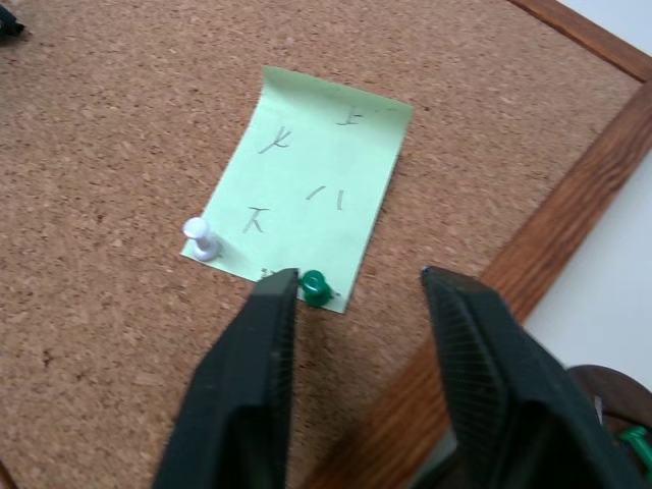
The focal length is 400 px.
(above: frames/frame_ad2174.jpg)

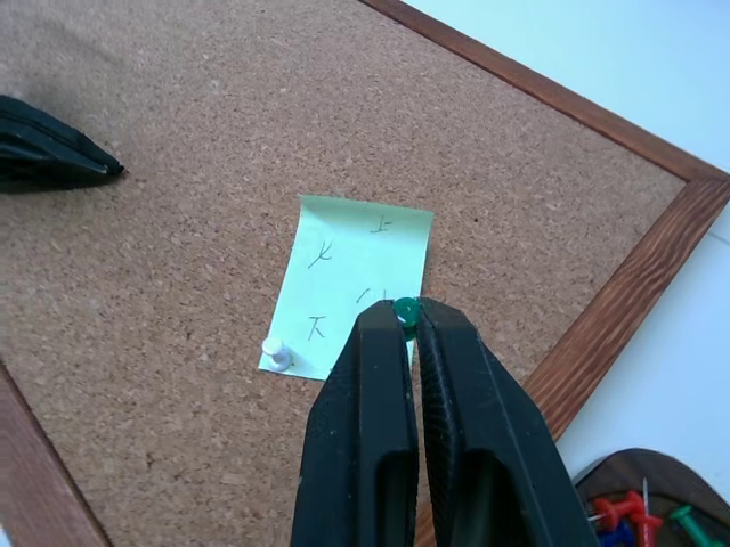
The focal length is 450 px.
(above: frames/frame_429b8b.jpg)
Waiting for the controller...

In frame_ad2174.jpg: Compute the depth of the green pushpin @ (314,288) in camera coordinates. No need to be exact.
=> Around 11 cm
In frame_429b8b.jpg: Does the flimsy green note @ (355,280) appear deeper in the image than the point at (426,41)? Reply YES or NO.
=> NO
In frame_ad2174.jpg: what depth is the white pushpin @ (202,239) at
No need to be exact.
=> Around 11 cm
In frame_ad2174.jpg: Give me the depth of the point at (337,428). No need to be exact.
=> Around 10 cm
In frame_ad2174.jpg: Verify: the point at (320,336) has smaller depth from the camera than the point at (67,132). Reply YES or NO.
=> YES
